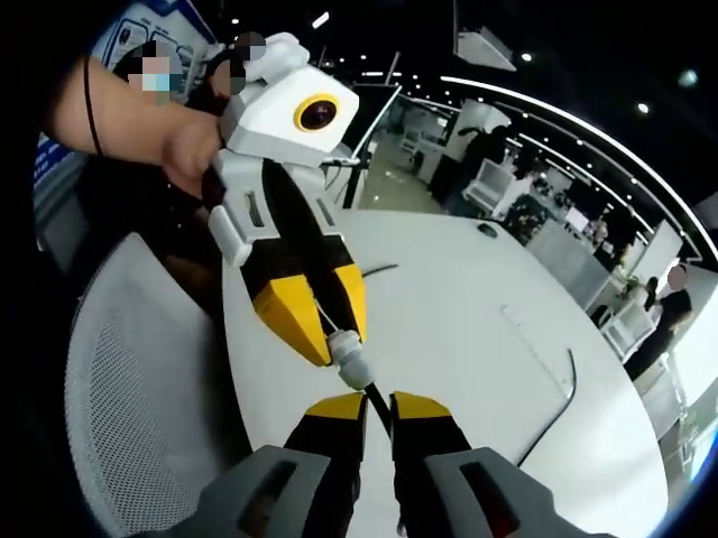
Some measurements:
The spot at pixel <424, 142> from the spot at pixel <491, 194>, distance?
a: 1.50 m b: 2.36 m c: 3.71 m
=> b
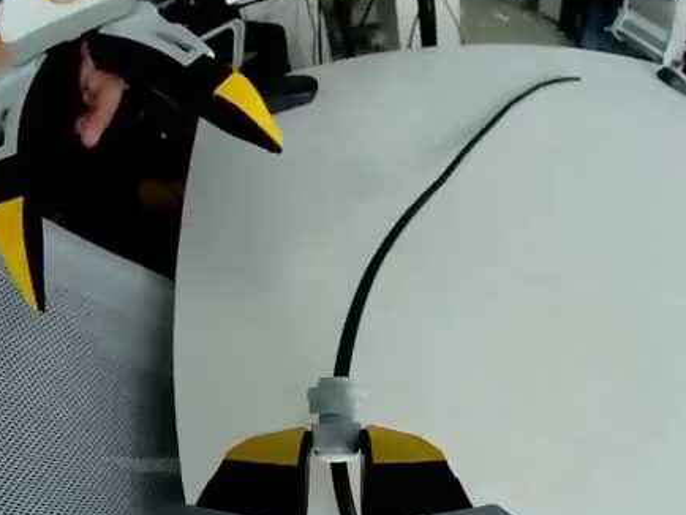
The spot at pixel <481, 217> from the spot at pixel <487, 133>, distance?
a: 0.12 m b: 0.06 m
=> a
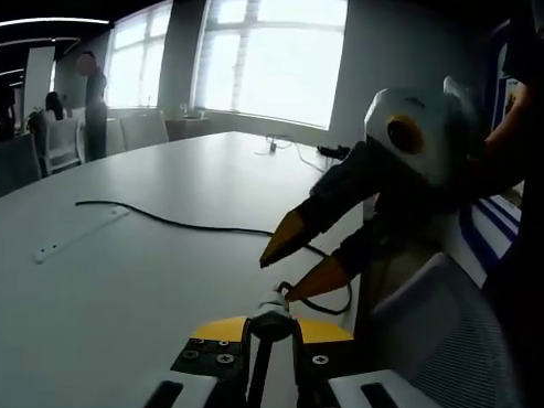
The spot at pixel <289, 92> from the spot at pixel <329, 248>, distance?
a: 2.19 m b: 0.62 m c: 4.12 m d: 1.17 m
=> a
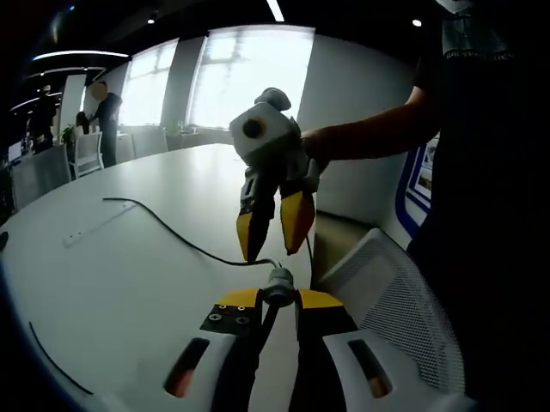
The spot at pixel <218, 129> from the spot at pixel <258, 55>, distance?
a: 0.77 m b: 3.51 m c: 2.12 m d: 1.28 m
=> d
